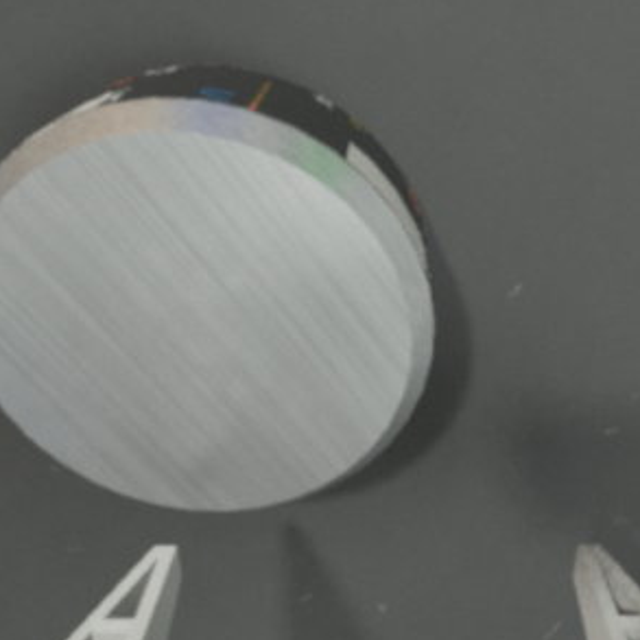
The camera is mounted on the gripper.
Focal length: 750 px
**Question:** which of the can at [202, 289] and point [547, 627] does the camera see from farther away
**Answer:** Point [547, 627].

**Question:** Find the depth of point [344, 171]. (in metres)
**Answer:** 0.120 m.

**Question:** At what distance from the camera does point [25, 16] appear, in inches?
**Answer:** 5.7 in.

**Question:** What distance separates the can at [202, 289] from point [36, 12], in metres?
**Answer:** 0.063 m.

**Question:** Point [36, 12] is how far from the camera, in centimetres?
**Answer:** 14.3 cm.

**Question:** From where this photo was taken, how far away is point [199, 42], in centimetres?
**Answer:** 14.3 cm.

